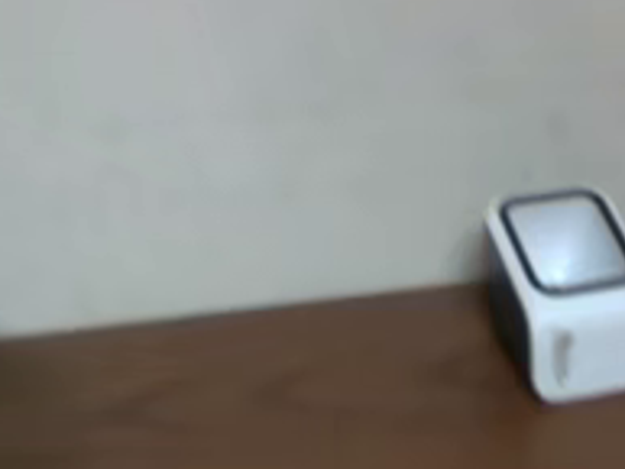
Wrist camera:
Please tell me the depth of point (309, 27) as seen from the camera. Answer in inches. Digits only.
25.4
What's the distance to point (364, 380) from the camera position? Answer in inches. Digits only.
25.5
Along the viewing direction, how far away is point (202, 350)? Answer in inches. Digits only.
27.0
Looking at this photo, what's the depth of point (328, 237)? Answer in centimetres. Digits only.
71.0
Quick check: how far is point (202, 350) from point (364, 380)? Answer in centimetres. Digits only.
11.1
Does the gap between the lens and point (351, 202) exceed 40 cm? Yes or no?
yes
